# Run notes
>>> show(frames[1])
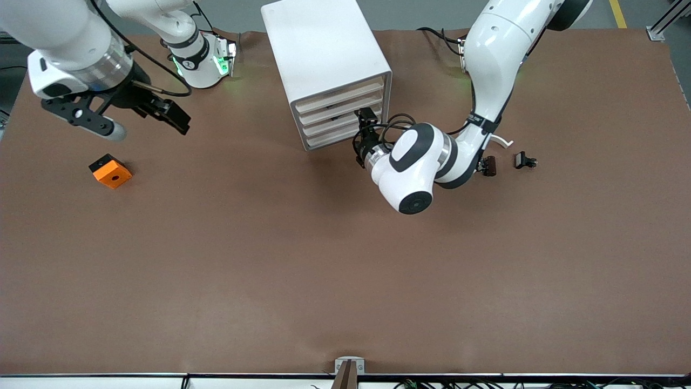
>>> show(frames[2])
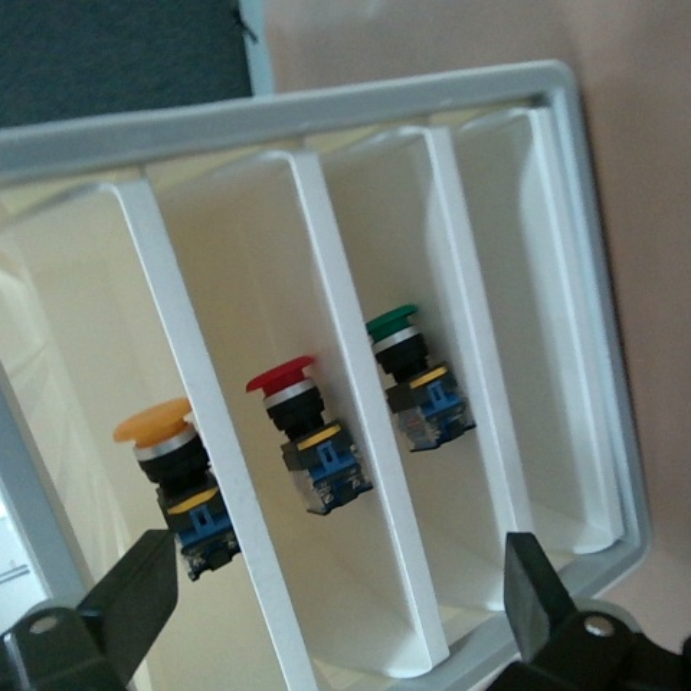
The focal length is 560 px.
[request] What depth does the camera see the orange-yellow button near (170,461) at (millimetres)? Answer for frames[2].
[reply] Approximately 256 millimetres
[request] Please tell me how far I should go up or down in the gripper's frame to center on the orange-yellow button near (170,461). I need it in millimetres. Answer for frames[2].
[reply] 4 millimetres up
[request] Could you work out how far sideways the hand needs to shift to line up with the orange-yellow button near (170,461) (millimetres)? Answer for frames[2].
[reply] 84 millimetres to the left
